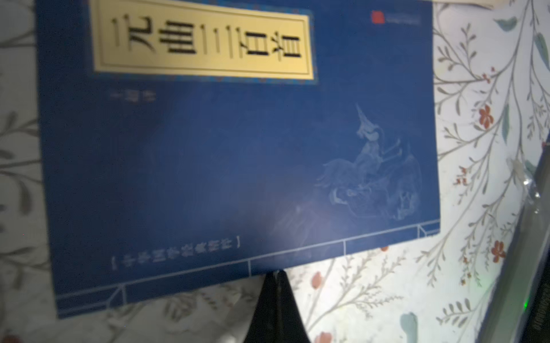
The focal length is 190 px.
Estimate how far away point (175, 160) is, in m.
0.080
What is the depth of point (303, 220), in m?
0.096
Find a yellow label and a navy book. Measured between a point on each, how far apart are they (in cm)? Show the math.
Yellow label: at (165, 37), depth ≈ 7.8 cm
Navy book: at (237, 125), depth ≈ 8.7 cm
Difference across the image ≈ 4.2 cm
Depth difference = 8.7 - 7.8 = 0.9 cm
Total distance = sqrt(difference across the image^2 + depth difference^2) = sqrt(4.2^2 + 0.9^2) = 4.3 cm
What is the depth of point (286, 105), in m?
0.093
